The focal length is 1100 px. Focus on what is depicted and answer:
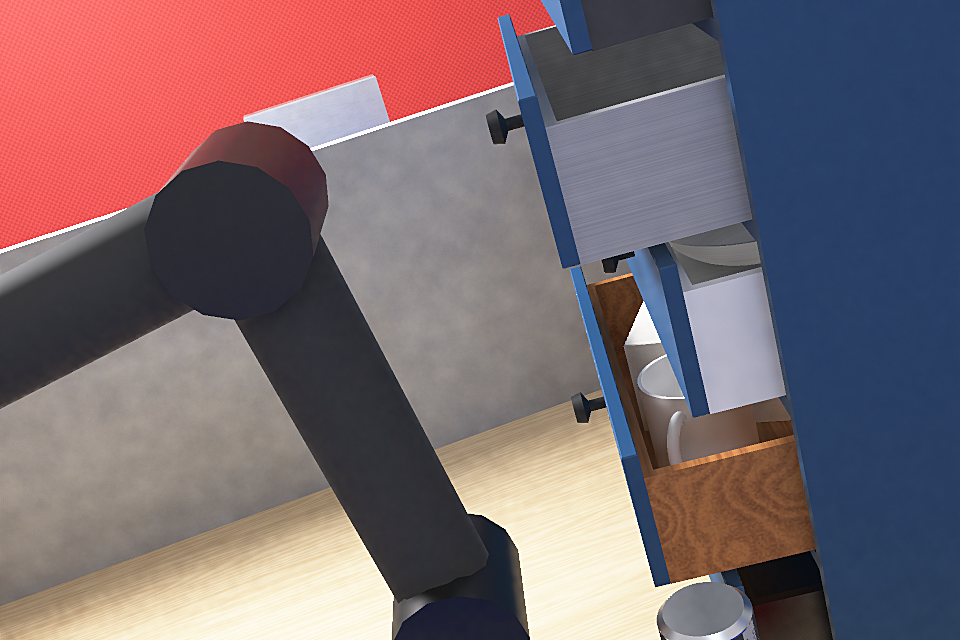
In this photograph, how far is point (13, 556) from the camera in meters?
1.328

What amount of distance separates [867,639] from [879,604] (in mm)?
31

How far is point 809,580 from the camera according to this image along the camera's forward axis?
960 millimetres

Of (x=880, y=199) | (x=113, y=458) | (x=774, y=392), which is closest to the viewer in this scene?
(x=880, y=199)

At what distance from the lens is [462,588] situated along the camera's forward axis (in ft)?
2.325

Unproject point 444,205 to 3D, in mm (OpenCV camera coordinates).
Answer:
(-42, -136, 1299)

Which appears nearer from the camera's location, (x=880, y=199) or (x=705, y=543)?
(x=880, y=199)

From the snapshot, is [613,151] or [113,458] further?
[113,458]

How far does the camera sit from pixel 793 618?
82.1 cm

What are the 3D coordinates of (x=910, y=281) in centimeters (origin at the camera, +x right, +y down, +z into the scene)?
(27.2, -2.4, 69.4)

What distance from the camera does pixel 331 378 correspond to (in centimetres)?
65.6

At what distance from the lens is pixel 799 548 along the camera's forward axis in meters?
0.797

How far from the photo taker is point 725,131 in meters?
0.678

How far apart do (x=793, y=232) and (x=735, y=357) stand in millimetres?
100

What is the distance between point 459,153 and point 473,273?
0.148 meters

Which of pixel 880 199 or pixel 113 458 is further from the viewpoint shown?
pixel 113 458

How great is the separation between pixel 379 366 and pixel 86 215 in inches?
124.22

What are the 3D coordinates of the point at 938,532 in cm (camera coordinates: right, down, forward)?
(32.1, 14.9, 76.7)

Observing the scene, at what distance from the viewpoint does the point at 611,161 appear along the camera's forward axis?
0.684 m

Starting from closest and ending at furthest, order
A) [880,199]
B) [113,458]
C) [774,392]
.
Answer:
[880,199]
[774,392]
[113,458]

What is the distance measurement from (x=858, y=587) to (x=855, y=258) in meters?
0.252

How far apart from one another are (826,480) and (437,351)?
67.8 cm

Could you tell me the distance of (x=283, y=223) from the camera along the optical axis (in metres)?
0.602
